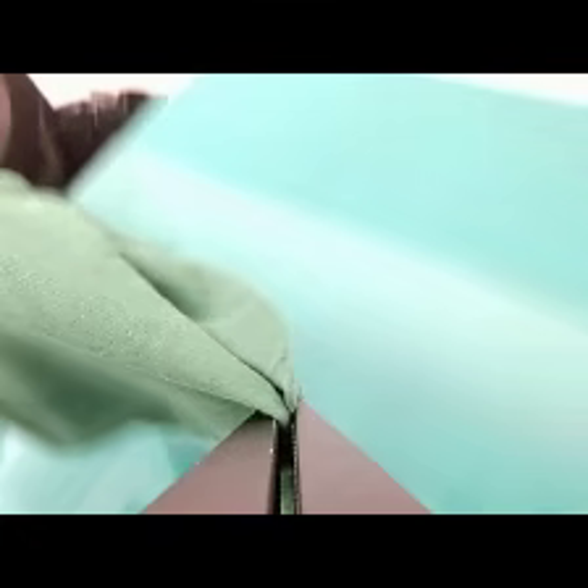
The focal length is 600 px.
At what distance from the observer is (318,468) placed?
0.123 meters

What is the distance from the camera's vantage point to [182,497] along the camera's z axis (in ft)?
0.355

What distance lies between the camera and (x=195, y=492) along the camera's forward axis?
0.363ft

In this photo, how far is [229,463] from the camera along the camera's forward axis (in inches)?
4.87

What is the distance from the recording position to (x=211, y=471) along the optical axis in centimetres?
12.0

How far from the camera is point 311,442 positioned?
0.135 metres

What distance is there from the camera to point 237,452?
0.129 meters

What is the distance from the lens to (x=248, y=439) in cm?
13.7
